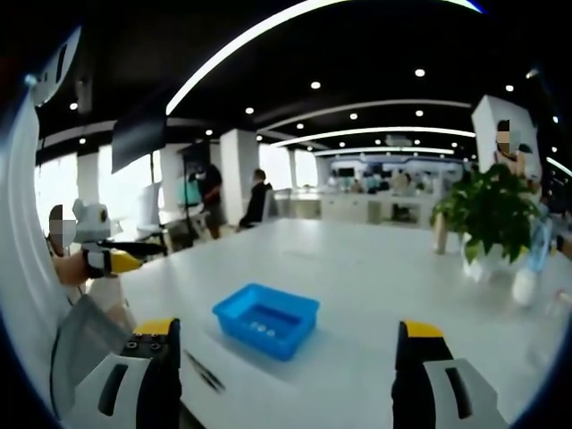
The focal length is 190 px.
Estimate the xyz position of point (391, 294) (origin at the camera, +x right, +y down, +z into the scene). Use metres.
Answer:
(0.247, 0.156, 0.388)

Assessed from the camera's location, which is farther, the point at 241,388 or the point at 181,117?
the point at 181,117

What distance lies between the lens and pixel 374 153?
15.518 ft

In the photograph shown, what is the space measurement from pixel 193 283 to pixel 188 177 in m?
1.751

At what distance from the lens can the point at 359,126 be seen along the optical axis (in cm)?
401.4

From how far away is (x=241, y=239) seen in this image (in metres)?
0.953

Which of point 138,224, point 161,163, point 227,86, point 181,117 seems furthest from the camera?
point 161,163

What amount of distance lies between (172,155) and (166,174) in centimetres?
44.9

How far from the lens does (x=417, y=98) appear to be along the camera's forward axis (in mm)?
2151

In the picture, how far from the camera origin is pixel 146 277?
1.751 feet

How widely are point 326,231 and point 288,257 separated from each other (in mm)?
398

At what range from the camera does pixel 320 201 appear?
2.885m

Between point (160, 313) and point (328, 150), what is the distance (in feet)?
17.511

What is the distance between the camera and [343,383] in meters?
0.193

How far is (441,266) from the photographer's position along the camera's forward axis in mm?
460

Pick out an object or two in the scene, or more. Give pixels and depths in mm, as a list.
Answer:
- tweezers (204, 371): 217 mm
- container (265, 320): 350 mm

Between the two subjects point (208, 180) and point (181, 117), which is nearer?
point (208, 180)

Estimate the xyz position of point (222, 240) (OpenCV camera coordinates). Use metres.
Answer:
(-0.343, 0.059, 0.950)
